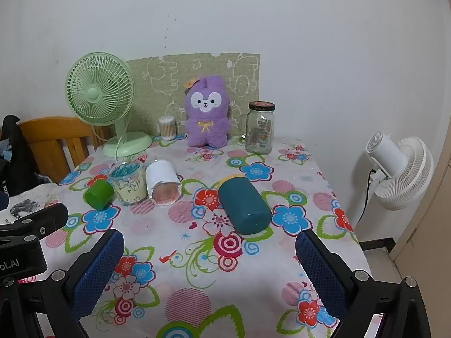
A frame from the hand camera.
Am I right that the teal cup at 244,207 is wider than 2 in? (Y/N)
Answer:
Y
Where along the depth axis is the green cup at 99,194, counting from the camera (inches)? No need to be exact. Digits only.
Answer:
15
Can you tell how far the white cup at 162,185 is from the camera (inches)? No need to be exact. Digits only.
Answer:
15
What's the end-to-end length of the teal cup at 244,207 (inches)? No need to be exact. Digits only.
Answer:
4
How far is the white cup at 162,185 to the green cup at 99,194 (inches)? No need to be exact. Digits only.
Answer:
5
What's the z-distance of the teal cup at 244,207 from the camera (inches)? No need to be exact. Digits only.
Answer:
12
